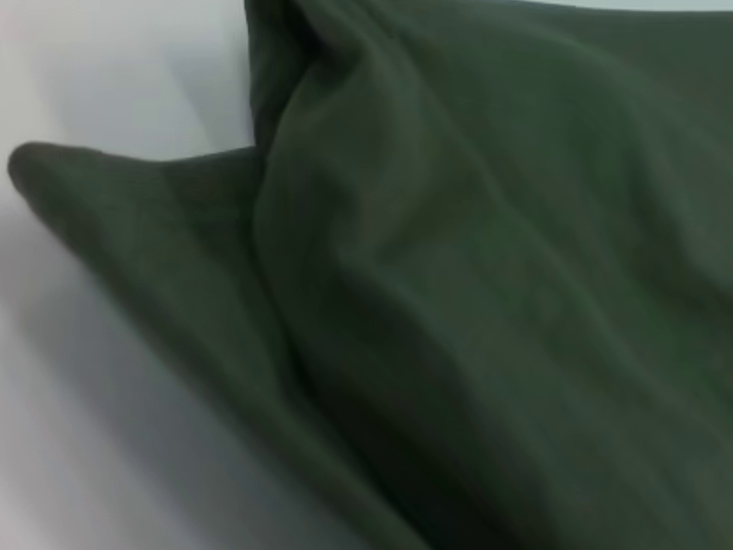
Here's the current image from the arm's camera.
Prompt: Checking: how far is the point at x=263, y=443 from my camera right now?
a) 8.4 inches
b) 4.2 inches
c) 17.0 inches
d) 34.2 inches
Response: a

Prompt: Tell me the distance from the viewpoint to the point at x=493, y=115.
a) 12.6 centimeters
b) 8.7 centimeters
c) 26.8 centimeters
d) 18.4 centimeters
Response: c

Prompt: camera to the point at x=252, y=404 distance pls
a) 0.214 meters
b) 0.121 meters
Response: a

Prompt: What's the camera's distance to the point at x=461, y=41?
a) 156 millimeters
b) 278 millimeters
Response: b

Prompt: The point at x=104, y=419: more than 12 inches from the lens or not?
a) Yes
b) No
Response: b

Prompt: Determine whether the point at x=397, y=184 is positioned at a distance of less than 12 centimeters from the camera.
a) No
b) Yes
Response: a

